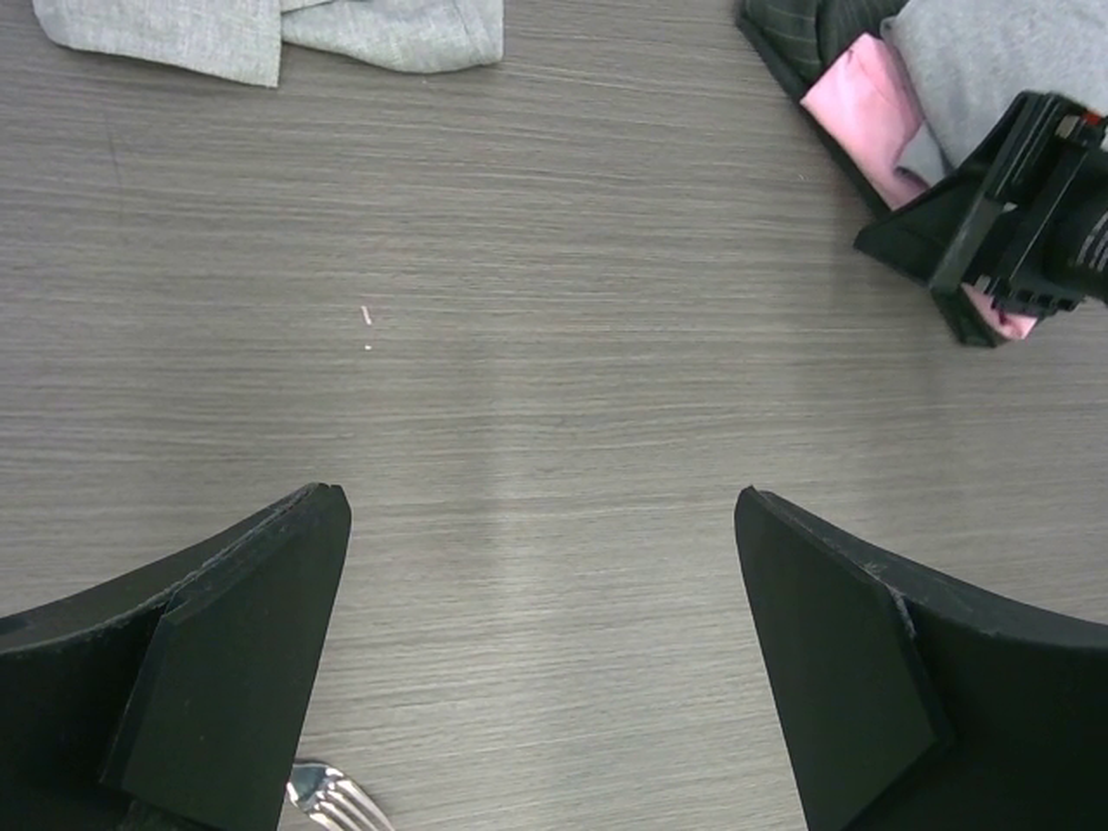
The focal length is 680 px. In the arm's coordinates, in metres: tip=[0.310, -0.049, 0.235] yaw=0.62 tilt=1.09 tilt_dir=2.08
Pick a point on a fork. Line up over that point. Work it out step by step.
Fork: at (333, 800)
Going straight down, the gripper lands at: (455, 536)
Error right in the picture ≈ -0.055 m
Error up in the picture ≈ -0.128 m
Picture right, in the arm's axes = (cos(yaw), sin(yaw)) = (cos(0.62), sin(0.62)) = (0.814, 0.581)
Picture up, in the arm's axes = (-sin(yaw), cos(yaw)) = (-0.581, 0.814)
Move = error right * picture right + error up * picture up = -0.055 * (0.814, 0.581) + (-0.128) * (-0.581, 0.814) = (0.030, -0.136) m
New position = tip + move = (0.310, -0.049) + (0.030, -0.136) = (0.340, -0.185) m
Length of the move = sqrt(0.030^2 + (-0.136)^2) = 0.139 m
Already lined up (within 0.02 m)? 0.139 >= 0.02, so no
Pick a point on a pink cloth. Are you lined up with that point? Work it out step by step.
Pink cloth: at (863, 99)
Going straight down, the gripper lands at: (455, 536)
Error right in the picture ≈ 0.240 m
Error up in the picture ≈ 0.267 m
Picture right, in the arm's axes = (cos(yaw), sin(yaw)) = (cos(0.62), sin(0.62)) = (0.814, 0.581)
Picture up, in the arm's axes = (-sin(yaw), cos(yaw)) = (-0.581, 0.814)
Move = error right * picture right + error up * picture up = 0.240 * (0.814, 0.581) + 0.267 * (-0.581, 0.814) = (0.040, 0.357) m
New position = tip + move = (0.310, -0.049) + (0.040, 0.357) = (0.350, 0.308) m
Length of the move = sqrt(0.040^2 + 0.357^2) = 0.359 m
Lined up (within 0.02 m)? 0.359 >= 0.02, so no
